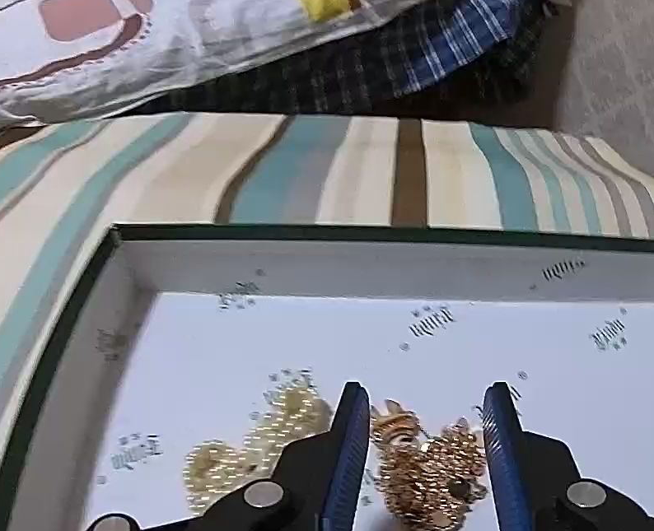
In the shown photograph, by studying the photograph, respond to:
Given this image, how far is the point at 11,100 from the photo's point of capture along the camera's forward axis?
38.2 centimetres

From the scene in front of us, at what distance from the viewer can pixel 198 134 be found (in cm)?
32.4

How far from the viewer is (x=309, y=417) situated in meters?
0.158

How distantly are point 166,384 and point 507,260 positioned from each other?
13.3 cm

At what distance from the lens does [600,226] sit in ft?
0.701

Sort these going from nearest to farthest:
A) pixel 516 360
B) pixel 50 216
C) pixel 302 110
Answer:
pixel 516 360 < pixel 50 216 < pixel 302 110

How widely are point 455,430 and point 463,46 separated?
611 millimetres

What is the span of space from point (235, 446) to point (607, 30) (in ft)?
2.838

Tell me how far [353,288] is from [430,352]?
0.127 ft

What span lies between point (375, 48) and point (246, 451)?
59.4 centimetres

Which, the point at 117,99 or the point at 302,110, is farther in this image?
the point at 302,110

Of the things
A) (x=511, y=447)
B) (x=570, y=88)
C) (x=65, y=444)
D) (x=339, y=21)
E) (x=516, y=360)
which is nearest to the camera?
(x=511, y=447)

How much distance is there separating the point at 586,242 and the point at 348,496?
138 mm

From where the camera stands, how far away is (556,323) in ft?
0.601

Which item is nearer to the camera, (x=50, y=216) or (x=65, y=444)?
(x=65, y=444)

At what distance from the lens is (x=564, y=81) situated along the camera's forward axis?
2.709ft

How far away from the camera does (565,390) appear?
162 millimetres

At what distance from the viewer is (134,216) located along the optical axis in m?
0.242

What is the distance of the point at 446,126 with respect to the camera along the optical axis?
334mm

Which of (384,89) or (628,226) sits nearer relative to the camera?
(628,226)

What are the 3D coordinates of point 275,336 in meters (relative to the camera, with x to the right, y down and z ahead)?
(-0.020, 0.026, 0.188)

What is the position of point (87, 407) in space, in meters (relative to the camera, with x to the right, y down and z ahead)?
(-0.087, 0.049, 0.162)

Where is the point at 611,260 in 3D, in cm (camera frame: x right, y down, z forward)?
(10.9, -0.2, 17.4)
